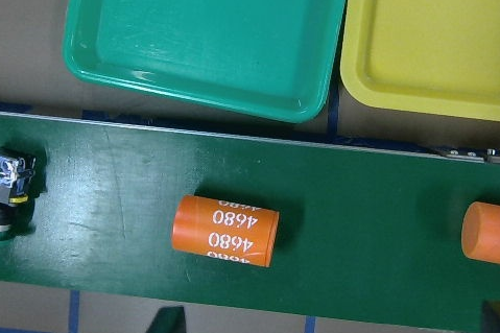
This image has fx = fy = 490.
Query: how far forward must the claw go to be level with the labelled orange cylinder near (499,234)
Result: 225 mm
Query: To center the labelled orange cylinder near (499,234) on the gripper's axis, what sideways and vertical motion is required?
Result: right 151 mm, down 43 mm
